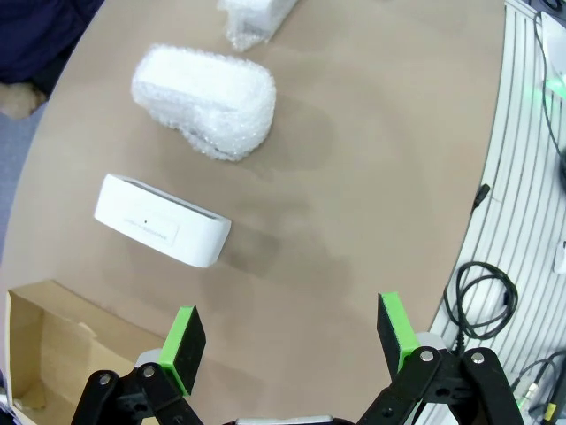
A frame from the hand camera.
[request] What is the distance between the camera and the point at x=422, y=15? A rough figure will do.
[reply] Looks like 36 centimeters.
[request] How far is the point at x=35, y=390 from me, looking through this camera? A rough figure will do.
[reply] It's about 32 centimeters away.
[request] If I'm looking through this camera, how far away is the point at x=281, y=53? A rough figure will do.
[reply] The point at x=281, y=53 sits about 36 centimeters away.
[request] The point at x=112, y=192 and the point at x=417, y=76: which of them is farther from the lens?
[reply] The point at x=417, y=76 is deeper.
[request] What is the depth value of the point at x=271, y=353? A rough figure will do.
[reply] It's about 35 centimeters away.
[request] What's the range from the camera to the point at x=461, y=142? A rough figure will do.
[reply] Somewhere near 35 centimeters.
